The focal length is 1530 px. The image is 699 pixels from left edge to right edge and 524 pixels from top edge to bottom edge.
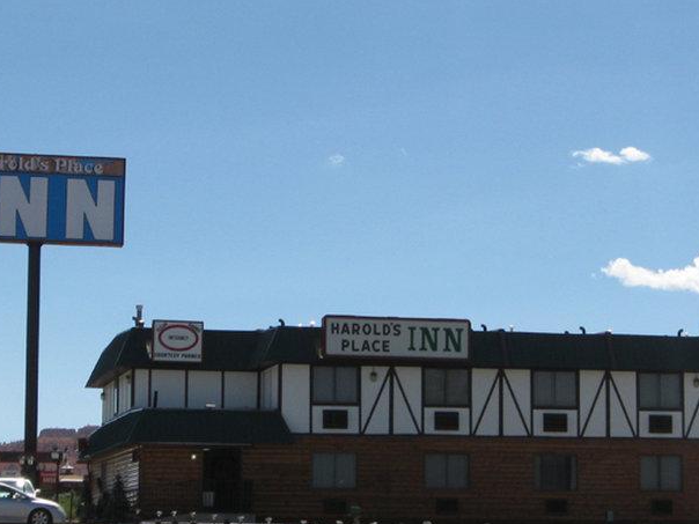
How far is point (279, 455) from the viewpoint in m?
50.9

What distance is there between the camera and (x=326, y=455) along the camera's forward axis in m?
51.6

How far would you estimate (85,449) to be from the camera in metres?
59.1

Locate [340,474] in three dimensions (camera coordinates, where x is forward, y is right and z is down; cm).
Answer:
(5162, -29, 721)

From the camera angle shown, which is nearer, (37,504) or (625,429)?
(37,504)

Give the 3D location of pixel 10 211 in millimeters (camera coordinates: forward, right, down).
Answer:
(54357, -12033, -1808)

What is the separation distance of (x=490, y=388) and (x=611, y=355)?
4.64 m

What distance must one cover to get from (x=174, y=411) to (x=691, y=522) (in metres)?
18.4

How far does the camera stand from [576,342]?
54.4 meters

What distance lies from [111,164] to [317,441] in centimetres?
1297

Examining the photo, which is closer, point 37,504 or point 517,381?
point 37,504

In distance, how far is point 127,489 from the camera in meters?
52.3

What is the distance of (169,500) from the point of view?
50.2m

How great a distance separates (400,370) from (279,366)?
4246 millimetres

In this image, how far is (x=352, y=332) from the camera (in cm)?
5174

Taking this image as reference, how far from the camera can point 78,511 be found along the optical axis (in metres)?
56.4

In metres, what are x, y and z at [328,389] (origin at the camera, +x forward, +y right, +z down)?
(52.28, -0.73, 4.36)

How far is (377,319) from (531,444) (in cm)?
702

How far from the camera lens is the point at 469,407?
2086 inches

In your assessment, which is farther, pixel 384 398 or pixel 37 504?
pixel 384 398

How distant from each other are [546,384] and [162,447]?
1370 centimetres
